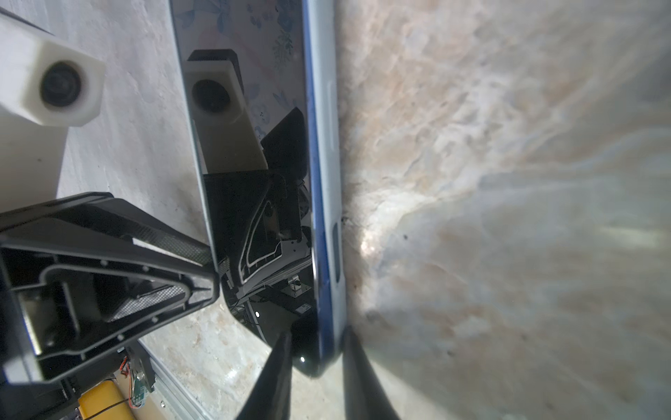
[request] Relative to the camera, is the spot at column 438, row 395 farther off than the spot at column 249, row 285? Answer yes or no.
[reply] no
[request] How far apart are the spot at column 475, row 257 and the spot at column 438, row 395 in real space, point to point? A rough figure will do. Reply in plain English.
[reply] Just about 0.05m.
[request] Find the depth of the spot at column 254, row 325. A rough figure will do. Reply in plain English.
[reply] 0.11m, roughly.
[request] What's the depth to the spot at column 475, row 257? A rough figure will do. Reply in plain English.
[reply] Roughly 0.06m.
